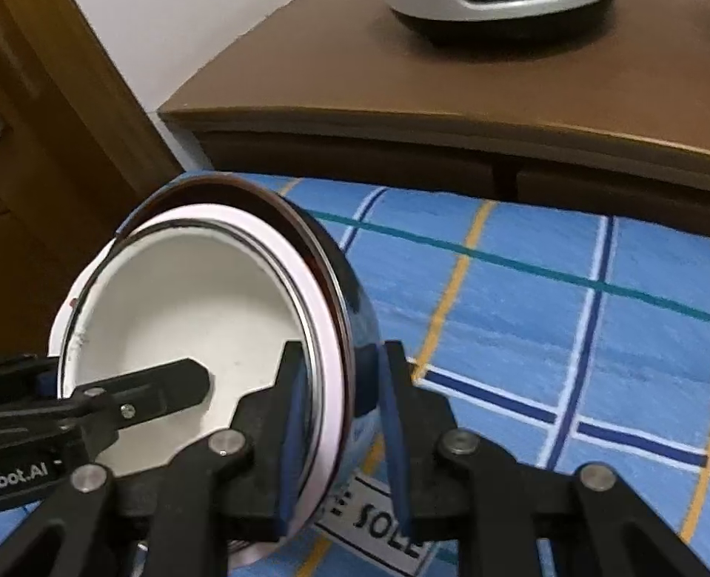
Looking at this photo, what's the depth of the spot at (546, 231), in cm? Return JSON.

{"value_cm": 25.2}

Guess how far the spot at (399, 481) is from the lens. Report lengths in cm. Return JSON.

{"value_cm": 8.2}

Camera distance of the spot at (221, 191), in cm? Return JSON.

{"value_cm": 13.7}

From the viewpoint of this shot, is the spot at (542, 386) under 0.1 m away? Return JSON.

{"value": false}

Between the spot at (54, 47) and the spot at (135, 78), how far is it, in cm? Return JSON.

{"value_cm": 10.4}

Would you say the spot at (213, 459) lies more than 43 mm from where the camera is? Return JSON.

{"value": true}

